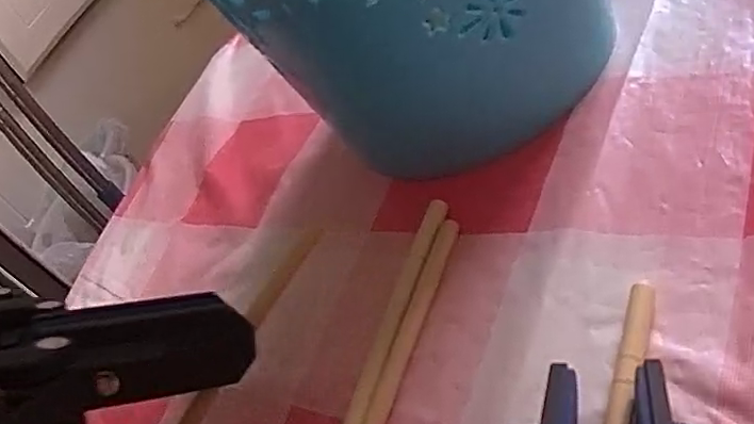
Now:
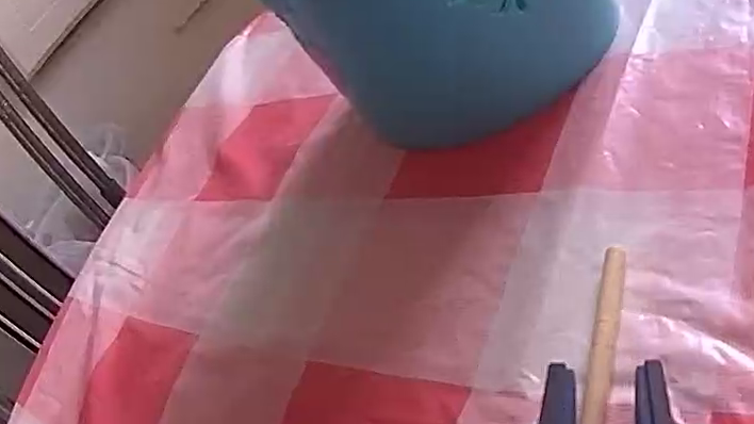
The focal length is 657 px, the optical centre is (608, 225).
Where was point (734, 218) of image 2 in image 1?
[732, 270]
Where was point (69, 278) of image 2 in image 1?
[64, 288]
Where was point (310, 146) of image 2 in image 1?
[295, 169]
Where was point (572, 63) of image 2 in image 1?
[564, 87]
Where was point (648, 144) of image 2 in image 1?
[642, 182]
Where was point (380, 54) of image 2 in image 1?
[358, 86]
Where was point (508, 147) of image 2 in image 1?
[496, 180]
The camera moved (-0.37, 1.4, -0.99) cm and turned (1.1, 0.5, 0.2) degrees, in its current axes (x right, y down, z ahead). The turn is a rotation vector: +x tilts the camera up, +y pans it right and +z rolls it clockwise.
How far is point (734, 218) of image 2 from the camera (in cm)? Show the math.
In image 1: (732, 270)
Lens distortion: small
With the camera's turn undone = (732, 270) rotated by (-1.1, -0.5, -0.2) degrees = (726, 282)
Shift in y = 282 - 218 = 64 px
Pixels from centre = 282 - 225 = 57 px
Depth = (focal length · move down - pixels from centre · move ahead) / shift = (657 · 1.4 - 57 · (-0.99)) / 64 = (919.8 - (-56.43)) / 64 = 976.23 / 64 = 15.3 cm
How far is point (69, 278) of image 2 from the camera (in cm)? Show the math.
In image 1: (64, 288)
Lens distortion: too large to triangulate
Estimated depth ≈ 38.9 cm
